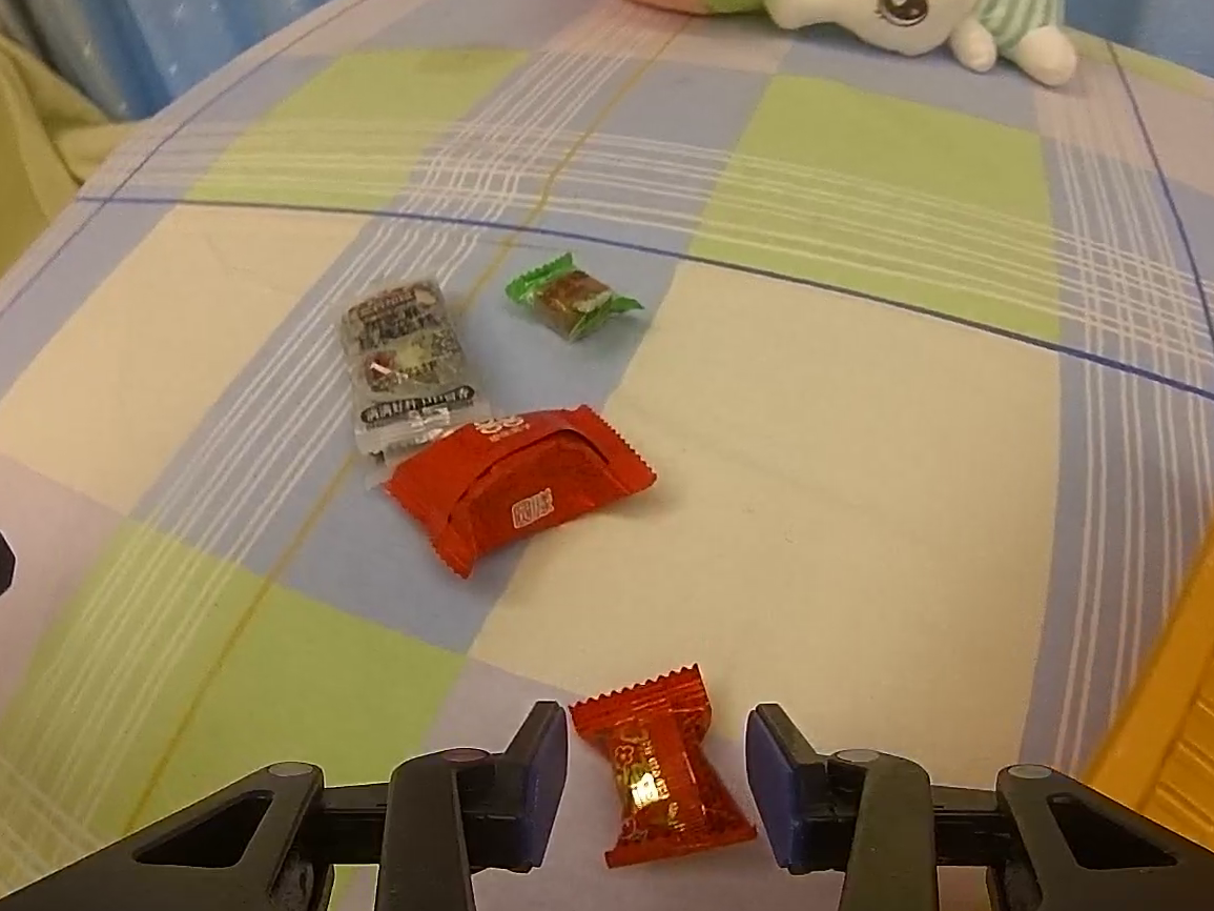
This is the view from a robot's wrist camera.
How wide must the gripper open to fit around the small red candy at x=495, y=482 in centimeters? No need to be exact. ~3 centimetres
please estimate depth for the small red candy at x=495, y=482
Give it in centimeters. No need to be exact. ~21 centimetres
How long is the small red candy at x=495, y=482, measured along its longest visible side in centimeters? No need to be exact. ~6 centimetres
